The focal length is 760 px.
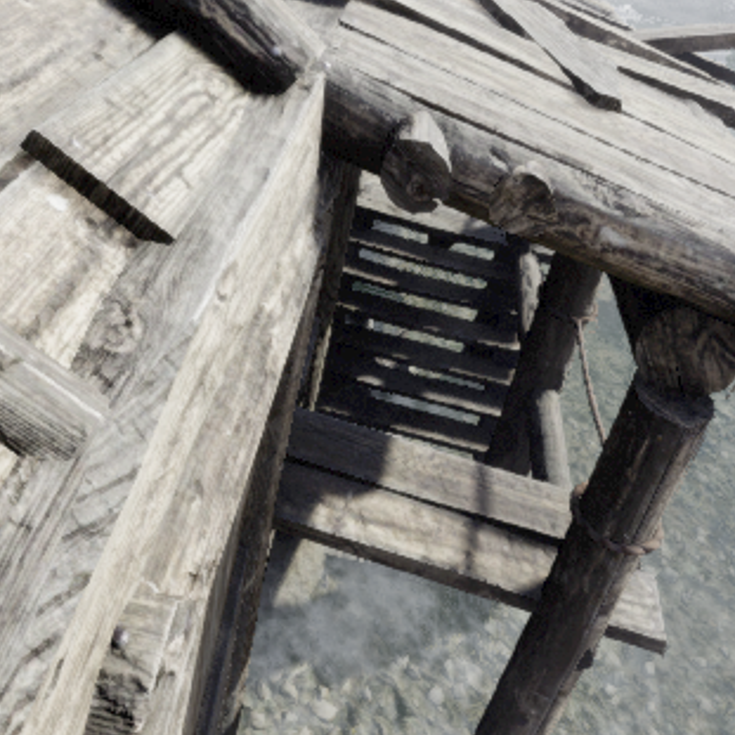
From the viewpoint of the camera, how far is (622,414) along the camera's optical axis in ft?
14.0

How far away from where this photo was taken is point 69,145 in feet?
5.77

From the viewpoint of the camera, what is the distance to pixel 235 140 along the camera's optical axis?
2373mm

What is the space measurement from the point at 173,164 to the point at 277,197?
0.42 m

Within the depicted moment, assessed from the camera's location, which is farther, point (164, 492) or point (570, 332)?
point (570, 332)

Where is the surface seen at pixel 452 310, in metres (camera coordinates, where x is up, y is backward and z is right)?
(0.93, -11.73, 1.27)

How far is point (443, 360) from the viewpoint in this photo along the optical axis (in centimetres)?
843

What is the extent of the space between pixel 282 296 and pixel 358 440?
3.18 meters

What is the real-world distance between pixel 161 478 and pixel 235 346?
1.92ft

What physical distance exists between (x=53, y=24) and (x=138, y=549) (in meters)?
1.56

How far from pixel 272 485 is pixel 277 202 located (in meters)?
2.47

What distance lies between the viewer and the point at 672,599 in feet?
29.4

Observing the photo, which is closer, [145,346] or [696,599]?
[145,346]

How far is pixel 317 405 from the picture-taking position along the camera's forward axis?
8.16 meters

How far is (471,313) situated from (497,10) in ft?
23.7

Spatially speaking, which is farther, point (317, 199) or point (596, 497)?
point (596, 497)

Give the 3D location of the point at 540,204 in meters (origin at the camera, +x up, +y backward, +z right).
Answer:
(0.73, -3.32, 0.75)

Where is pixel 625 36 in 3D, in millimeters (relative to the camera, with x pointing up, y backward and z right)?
(2500, -5541, 1929)

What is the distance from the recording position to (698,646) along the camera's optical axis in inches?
339

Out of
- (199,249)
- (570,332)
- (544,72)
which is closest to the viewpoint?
(199,249)

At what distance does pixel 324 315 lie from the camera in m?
6.70

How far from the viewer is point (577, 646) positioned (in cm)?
512

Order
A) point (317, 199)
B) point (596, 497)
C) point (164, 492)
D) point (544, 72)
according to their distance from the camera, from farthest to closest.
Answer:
point (596, 497) > point (544, 72) > point (317, 199) > point (164, 492)
